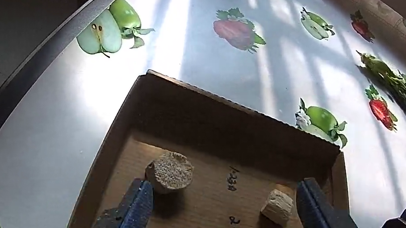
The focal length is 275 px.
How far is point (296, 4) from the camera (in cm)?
49.3
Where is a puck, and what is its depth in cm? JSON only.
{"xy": [170, 176], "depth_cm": 19.1}
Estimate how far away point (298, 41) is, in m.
0.409
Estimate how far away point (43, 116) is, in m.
0.181
